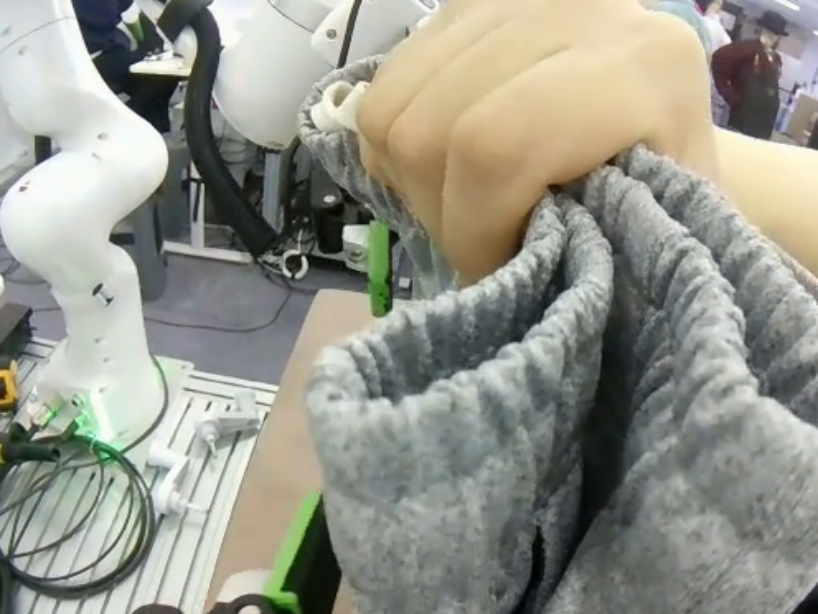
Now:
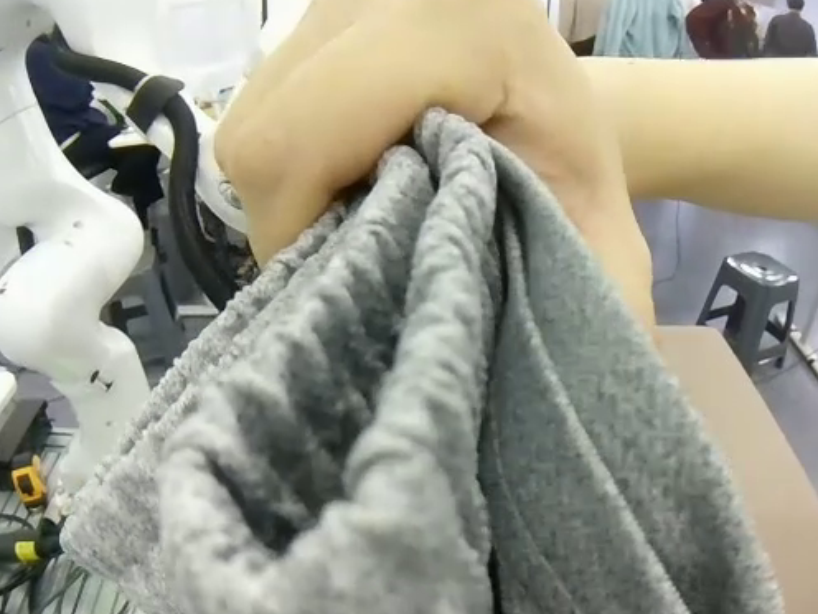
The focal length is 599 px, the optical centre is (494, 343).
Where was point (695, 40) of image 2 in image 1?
[717, 77]
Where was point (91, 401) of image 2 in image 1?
[86, 315]
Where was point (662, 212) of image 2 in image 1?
hidden
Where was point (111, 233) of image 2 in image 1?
[135, 150]
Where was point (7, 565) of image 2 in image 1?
out of view
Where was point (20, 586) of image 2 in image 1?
out of view
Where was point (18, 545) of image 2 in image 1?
out of view
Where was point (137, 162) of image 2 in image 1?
[153, 91]
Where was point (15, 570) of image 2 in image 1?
out of view
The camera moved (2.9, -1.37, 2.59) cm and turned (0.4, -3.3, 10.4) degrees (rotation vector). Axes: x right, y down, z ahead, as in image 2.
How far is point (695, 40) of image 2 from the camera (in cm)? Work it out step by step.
In image 1: (717, 77)
Lens distortion: too large to triangulate
Depth by eye ~ 328.0 cm
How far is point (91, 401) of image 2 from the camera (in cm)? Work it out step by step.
In image 1: (86, 315)
Lens distortion: too large to triangulate
Depth by eye ~ 57.6 cm
